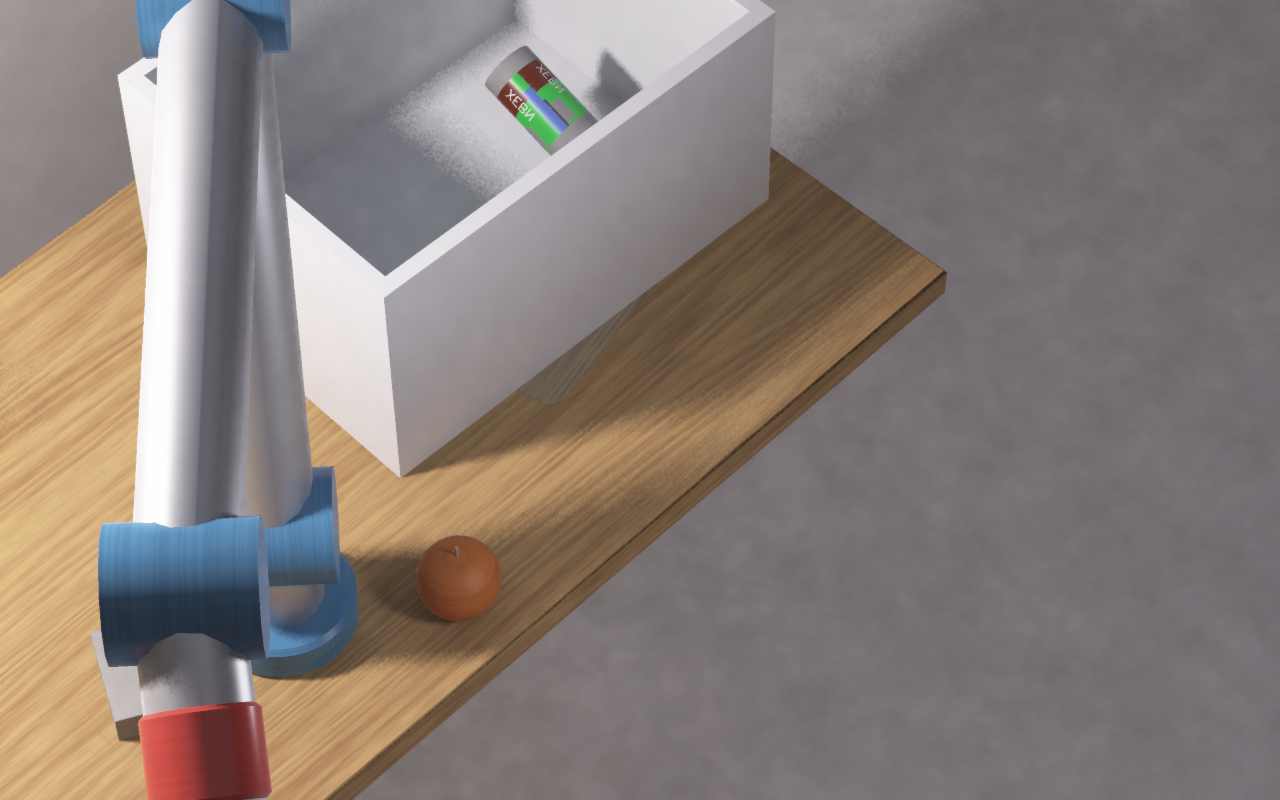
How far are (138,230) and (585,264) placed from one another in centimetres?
38.8

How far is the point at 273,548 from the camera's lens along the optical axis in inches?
103.28

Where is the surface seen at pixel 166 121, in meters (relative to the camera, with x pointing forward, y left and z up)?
(2.296, 0.293, 0.172)

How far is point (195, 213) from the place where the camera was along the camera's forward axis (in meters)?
2.256

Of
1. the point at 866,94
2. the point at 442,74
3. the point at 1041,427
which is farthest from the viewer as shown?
the point at 866,94

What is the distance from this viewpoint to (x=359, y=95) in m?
3.014

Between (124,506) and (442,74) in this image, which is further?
(442,74)

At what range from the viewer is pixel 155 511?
2.171 m

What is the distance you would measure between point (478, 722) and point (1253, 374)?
0.875m

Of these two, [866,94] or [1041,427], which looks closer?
[1041,427]

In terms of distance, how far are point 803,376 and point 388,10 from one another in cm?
44.9

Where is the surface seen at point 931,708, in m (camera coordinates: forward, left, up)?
(3.502, -0.275, -0.291)

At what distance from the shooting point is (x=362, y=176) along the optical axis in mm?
3011

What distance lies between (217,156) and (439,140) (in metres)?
0.766

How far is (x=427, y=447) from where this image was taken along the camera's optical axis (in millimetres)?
2833

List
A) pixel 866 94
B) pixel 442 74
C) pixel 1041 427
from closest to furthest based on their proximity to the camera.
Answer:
pixel 442 74
pixel 1041 427
pixel 866 94

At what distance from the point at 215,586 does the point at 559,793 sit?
1.346 metres

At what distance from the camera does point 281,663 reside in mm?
2703

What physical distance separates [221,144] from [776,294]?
0.756 meters

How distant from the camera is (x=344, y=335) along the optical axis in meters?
2.750

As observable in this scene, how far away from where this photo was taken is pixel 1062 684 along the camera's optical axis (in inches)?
138.50

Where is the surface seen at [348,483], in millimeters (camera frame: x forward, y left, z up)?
(2828, 222, -64)
